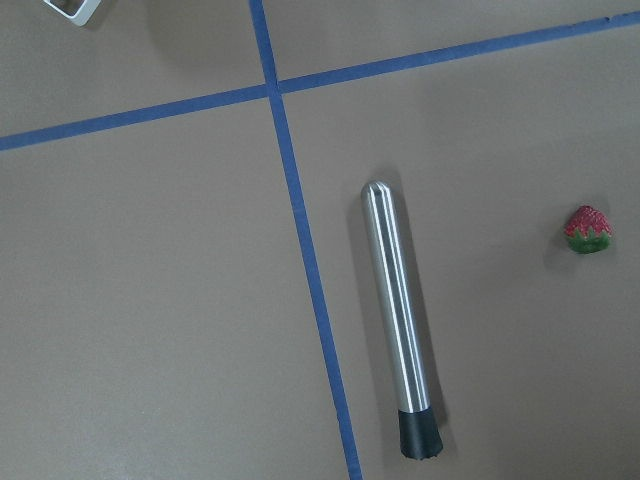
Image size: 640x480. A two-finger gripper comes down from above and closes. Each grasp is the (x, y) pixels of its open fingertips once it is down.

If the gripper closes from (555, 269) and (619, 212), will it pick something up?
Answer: Yes

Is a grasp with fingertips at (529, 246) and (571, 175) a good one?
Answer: No

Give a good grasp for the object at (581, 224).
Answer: [[578, 267], [584, 192]]

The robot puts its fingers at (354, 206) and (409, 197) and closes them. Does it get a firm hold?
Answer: No

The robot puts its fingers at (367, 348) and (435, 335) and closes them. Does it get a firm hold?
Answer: Yes

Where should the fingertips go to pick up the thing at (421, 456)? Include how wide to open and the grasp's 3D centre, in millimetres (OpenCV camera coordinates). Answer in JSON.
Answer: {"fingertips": [[367, 322], [426, 312]], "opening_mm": 47, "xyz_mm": [60, 58, 359]}

